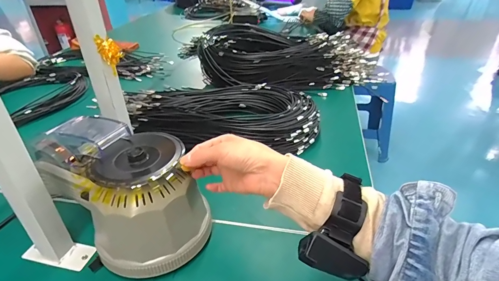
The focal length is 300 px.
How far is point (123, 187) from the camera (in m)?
0.34
